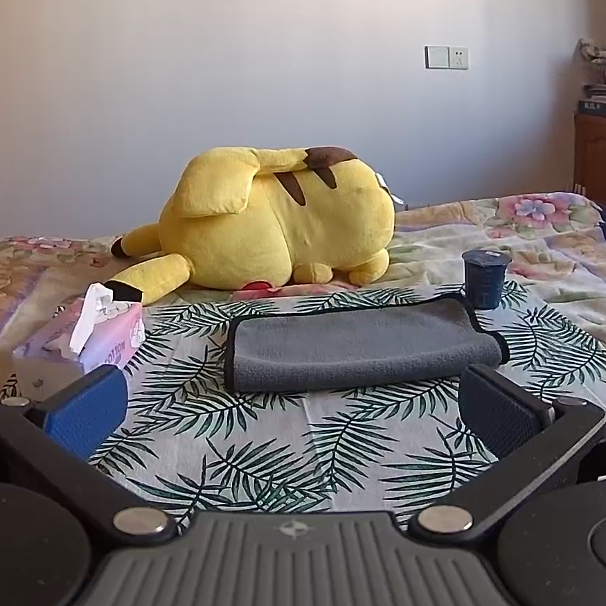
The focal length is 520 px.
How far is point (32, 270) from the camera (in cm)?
84.9
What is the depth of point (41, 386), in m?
0.459
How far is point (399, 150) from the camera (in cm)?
187.2
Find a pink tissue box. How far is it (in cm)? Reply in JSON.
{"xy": [43, 371], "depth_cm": 45.5}
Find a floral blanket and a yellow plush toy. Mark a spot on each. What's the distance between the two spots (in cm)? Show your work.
Floral blanket: pixel (224, 449), depth: about 41.1 cm
Yellow plush toy: pixel (247, 215), depth: about 79.8 cm
Gap in the image plane: about 22.2 cm
Depth gap = 79.8 - 41.1 = 38.7 cm
Distance = sqrt(gap in the image plane^2 + depth gap^2) = sqrt(22.2^2 + 38.7^2) = 44.6 cm
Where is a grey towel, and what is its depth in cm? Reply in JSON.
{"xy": [354, 346], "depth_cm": 56.4}
